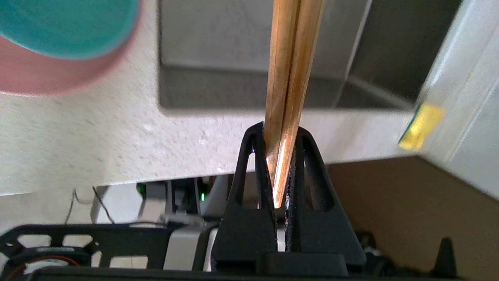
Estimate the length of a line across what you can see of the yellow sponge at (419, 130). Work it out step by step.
Physical size ~ 10.9 cm
Edges: (408, 150), (434, 105)
Size in pixels = sqrt((434 - 408)**2 + (150 - 105)**2) = 52 px
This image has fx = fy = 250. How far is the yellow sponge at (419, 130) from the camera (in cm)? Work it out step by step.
Distance = focal length * physical size / size in pixels = 250 * 10.9 / 52 = 52.4 cm
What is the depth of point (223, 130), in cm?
37.4
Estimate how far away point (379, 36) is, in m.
0.561
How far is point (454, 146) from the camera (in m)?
0.574
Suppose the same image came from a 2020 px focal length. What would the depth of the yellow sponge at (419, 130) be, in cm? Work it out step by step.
Distance = focal length * physical size / size in pixels = 2020 * 10.9 / 52 = 423.4 cm
